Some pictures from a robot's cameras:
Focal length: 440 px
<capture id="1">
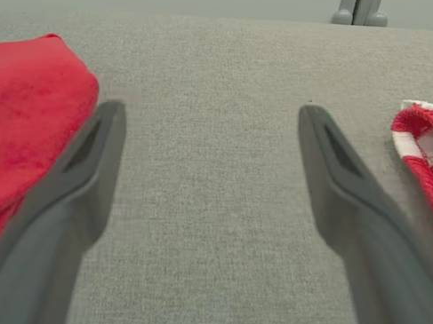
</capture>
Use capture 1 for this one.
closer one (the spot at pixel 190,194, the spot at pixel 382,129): The spot at pixel 190,194.
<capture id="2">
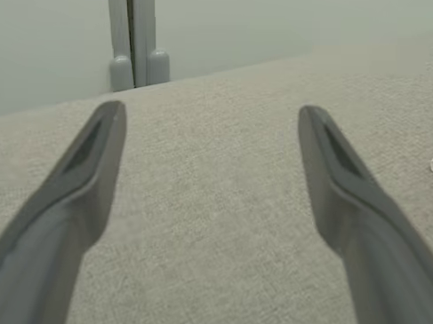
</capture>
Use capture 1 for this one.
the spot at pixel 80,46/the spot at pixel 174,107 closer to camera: The spot at pixel 174,107.
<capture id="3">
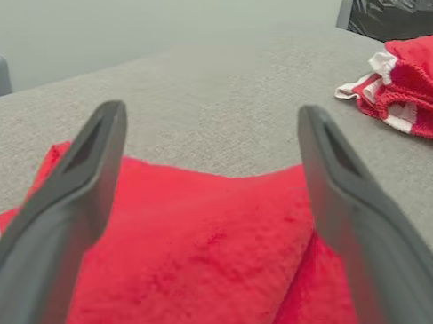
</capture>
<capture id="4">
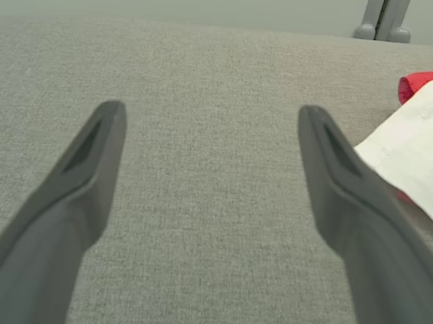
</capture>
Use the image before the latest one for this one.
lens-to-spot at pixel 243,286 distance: 170 millimeters.
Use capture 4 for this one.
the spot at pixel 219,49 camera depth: 408 millimeters.
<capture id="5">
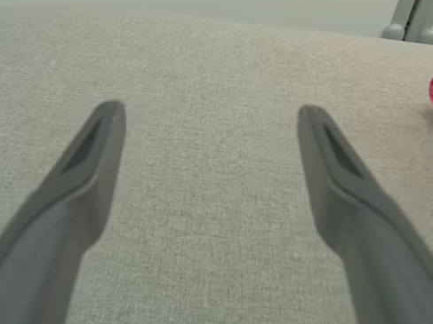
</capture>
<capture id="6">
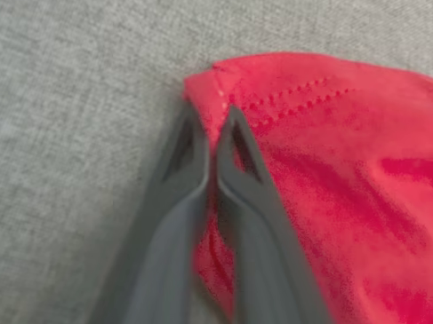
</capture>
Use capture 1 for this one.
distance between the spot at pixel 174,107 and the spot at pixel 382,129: 147 millimeters.
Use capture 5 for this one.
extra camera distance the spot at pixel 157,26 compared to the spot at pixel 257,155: 137 millimeters.
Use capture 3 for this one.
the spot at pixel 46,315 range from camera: 68 millimeters.
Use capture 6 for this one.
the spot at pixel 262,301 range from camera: 68 millimeters.
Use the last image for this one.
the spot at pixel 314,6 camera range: 117 millimeters.
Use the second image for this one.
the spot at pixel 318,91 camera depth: 384 millimeters.
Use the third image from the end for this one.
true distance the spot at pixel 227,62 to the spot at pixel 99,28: 148 millimeters.
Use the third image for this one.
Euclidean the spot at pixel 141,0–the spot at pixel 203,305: 748 millimeters.
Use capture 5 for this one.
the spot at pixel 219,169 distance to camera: 266 millimeters.
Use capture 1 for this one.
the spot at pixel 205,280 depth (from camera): 217 millimeters.
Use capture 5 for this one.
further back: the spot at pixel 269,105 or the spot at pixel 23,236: The spot at pixel 269,105.
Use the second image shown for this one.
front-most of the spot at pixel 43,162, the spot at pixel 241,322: The spot at pixel 241,322.
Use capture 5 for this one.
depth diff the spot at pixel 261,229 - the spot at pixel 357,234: 160 millimeters.
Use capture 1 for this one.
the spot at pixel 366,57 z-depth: 392 millimeters.
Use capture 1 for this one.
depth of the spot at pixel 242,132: 294 millimeters.
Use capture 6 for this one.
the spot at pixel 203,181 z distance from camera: 82 millimeters.
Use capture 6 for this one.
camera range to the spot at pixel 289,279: 69 millimeters.
